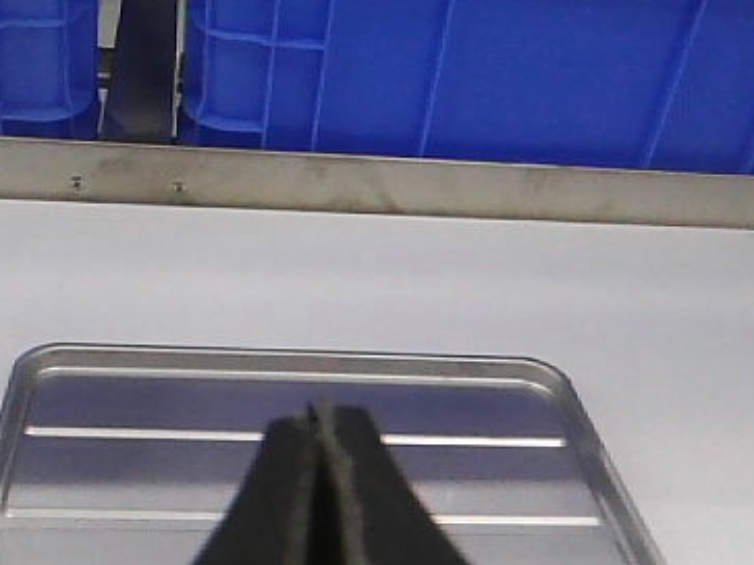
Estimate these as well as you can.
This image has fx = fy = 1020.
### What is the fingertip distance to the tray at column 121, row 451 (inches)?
11.4 in

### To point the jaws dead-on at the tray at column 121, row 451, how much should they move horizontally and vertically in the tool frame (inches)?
2.9 in to the left, 6.0 in down

